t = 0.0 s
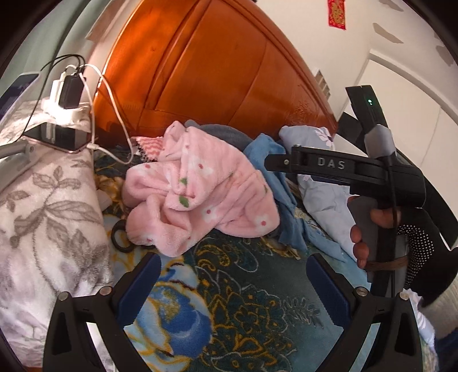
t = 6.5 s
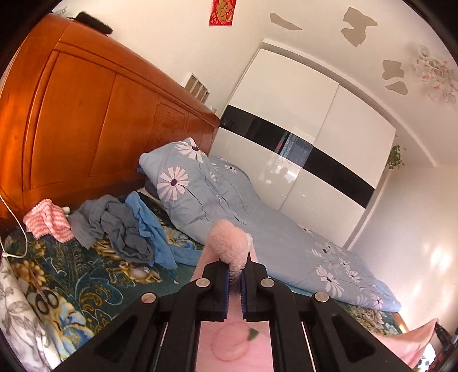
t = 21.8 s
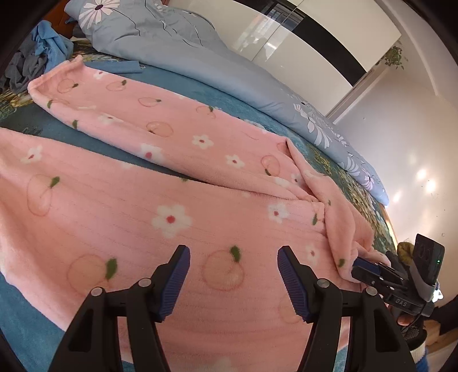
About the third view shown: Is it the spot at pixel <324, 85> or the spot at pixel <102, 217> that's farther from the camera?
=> The spot at pixel <324, 85> sits farther back.
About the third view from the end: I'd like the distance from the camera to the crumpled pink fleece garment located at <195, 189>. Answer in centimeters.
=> The camera is 21.6 cm from the crumpled pink fleece garment located at <195, 189>.
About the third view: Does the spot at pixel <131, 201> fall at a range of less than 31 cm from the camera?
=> yes
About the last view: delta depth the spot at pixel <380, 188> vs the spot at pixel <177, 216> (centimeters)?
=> Roughly 61.9 cm farther from the camera.
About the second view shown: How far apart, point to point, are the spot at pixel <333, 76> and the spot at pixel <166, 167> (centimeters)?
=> About 230.8 cm.
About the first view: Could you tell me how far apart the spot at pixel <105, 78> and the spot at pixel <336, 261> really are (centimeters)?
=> Straight line: 78.2 cm.
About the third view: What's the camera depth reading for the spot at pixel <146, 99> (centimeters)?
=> 24.5 cm.
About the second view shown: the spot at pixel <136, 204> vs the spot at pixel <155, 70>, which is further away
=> Farther: the spot at pixel <155, 70>
